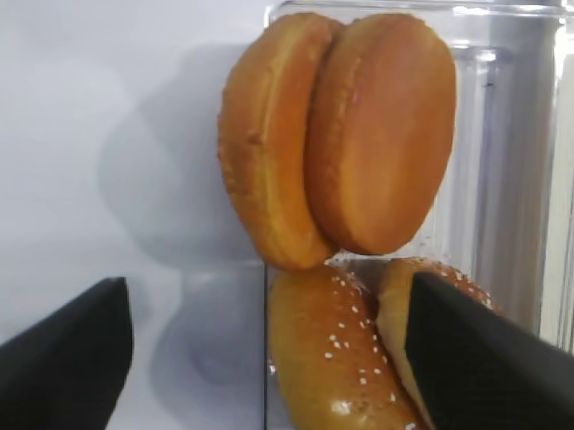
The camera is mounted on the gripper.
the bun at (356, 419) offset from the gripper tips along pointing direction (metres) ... 0.023
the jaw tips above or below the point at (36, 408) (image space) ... above
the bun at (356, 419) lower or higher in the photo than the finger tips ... lower
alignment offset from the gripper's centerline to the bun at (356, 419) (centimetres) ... right: 2.9 and down: 5.2
